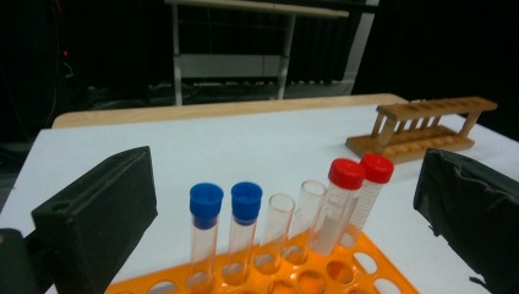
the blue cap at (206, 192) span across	1.5 centimeters.
